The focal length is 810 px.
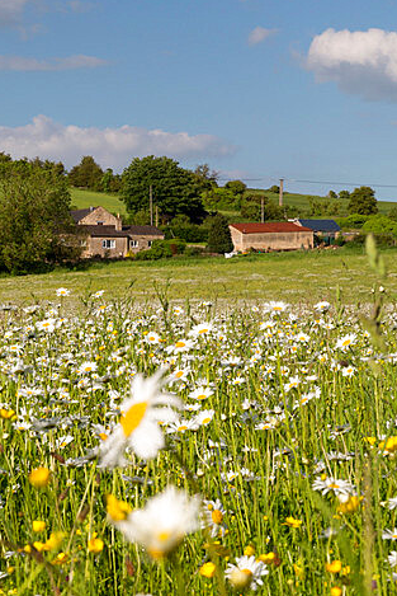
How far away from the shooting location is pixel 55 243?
47.6 meters

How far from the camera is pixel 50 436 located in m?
3.04

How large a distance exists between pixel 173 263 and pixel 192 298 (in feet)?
84.0

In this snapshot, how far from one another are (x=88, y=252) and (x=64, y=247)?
1196 inches

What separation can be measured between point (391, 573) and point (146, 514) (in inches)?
62.7

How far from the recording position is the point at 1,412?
3667mm

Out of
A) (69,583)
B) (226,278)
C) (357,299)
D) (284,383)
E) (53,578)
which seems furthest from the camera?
(226,278)

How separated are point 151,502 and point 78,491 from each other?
8.32 feet

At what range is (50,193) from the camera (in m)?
47.5

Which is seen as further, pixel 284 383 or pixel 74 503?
pixel 284 383

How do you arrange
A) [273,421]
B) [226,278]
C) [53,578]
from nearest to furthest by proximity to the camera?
[53,578]
[273,421]
[226,278]

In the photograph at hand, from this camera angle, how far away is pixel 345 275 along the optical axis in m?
25.1

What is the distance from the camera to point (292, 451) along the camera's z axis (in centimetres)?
352

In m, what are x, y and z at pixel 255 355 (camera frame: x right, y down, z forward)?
(0.38, 0.38, 5.42)

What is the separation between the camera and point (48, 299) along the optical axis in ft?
48.5

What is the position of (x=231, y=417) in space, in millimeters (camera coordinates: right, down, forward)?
(168, 606, 4101)

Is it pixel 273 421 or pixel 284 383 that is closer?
pixel 273 421

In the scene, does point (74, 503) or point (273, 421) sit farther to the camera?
point (273, 421)

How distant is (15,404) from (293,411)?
1514 mm

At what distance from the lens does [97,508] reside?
279 centimetres

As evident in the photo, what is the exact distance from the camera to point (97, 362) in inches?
197

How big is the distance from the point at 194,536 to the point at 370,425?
1.80 m

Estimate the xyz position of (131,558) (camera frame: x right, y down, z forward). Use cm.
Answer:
(-21, 81, 244)
